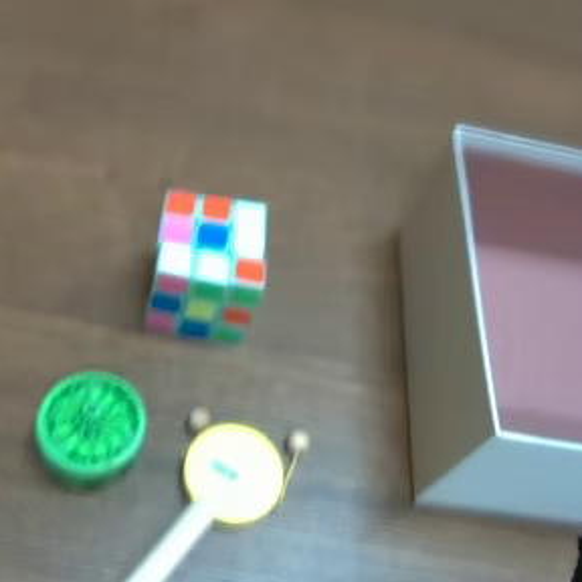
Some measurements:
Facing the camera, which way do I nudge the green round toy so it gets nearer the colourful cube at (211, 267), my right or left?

left

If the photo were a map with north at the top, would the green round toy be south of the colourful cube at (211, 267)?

yes

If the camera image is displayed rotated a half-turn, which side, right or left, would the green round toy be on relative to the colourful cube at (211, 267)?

right

